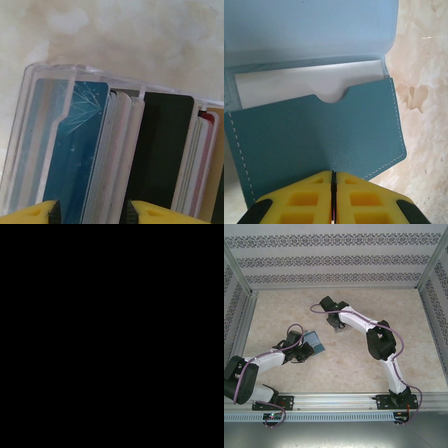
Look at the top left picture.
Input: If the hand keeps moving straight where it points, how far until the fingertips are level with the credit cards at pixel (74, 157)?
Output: 1.1 centimeters.
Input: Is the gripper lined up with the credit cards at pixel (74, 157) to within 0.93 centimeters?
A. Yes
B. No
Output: B. No
